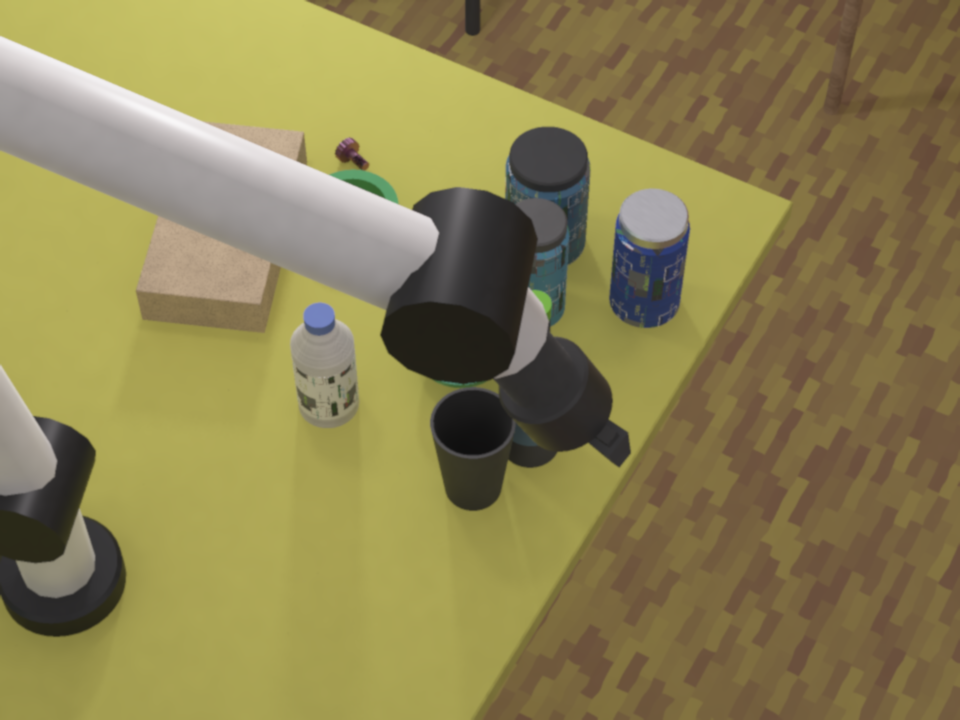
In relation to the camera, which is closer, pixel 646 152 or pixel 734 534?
pixel 646 152

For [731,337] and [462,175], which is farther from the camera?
[731,337]

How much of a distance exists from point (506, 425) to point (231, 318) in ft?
1.121

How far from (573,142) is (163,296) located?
0.450m

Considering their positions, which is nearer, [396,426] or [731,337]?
[396,426]

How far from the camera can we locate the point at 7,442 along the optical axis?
1618 millimetres

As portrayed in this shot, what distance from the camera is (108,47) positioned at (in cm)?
227.1

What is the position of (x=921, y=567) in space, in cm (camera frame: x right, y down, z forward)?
(66.6, 31.3, 293.5)

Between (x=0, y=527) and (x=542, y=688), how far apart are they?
128.7 centimetres

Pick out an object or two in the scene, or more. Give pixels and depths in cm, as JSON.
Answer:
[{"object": "bottle", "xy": [324, 368], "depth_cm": 187.7}, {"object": "cup", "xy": [472, 434], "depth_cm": 190.0}]

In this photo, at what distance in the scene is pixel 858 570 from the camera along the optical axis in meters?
2.932

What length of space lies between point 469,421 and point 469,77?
0.526m

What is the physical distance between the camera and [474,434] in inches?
74.79

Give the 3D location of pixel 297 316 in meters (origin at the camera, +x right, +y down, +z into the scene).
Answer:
(-0.192, -0.046, 2.043)

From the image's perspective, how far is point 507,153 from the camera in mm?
2175

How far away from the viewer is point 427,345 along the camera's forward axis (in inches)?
50.55

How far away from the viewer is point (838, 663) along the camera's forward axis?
2842mm

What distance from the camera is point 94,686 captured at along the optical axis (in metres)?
1.795
